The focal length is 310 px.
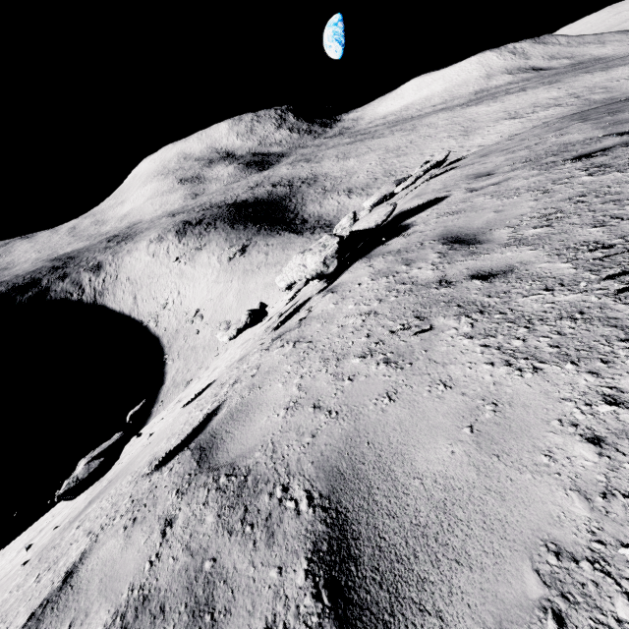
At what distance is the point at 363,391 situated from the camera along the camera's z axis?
7.81 feet

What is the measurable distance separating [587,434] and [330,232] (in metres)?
53.2

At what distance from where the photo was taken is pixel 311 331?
3764 millimetres

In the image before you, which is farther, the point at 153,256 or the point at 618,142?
the point at 153,256

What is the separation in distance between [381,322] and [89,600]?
9.37ft

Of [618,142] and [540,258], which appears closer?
[540,258]

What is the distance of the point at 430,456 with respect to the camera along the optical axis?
1.68 m

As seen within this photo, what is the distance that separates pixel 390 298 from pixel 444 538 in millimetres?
2587

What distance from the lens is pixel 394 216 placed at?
7.73 meters

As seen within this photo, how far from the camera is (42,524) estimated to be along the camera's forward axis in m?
5.69

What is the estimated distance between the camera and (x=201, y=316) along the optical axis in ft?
171

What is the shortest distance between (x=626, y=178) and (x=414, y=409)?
4.12m

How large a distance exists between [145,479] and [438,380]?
280 centimetres

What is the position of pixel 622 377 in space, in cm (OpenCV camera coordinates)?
(157, 32, 160)

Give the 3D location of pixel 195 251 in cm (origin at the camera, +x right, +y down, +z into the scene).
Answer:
(-2385, -1266, 6281)

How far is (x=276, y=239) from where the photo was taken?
5850 cm

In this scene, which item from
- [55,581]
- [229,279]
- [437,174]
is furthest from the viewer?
[229,279]

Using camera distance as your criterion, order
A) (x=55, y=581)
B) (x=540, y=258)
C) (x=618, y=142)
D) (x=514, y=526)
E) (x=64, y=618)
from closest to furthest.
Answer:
(x=514, y=526) → (x=64, y=618) → (x=55, y=581) → (x=540, y=258) → (x=618, y=142)

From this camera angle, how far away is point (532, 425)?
5.21ft

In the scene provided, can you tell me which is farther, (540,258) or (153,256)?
(153,256)

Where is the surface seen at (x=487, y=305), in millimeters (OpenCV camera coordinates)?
(1476, -79, 2676)

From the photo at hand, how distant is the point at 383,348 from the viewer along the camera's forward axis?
2.78 meters

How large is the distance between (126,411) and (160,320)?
19656 millimetres
